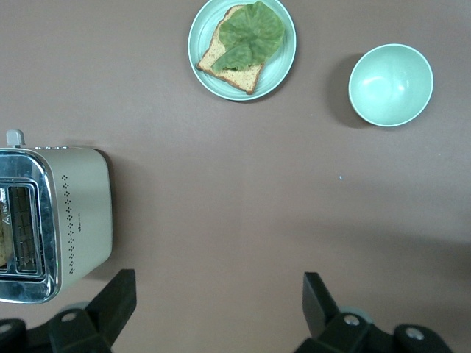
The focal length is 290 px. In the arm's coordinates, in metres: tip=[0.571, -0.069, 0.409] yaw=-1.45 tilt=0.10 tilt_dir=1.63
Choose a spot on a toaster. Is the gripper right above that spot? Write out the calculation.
Toaster: pixel (56, 227)
Going straight down, the gripper lands at: (254, 193)
Offset right in the image ~ -0.303 m
Offset up in the image ~ -0.030 m
Image right, in the arm's axes = (cos(yaw), sin(yaw)) = (cos(-1.45), sin(-1.45)) = (0.121, -0.993)
Image up, in the arm's axes = (-sin(yaw), cos(yaw)) = (0.993, 0.121)
Move = offset right * image right + offset up * image up = -0.303 * (0.121, -0.993) + (-0.030) * (0.993, 0.121) = (-0.066, 0.297) m
Goal = tip + move = (0.571, -0.069) + (-0.066, 0.297) = (0.505, 0.228) m
Length of the move = sqrt((-0.066)**2 + 0.297**2) = 0.304 m
Lined up (within 0.02 m)? 0.304 >= 0.02, so no
